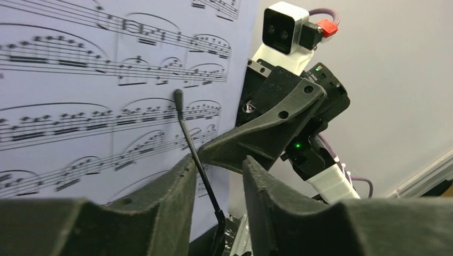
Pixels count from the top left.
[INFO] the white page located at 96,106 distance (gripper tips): 76 mm.
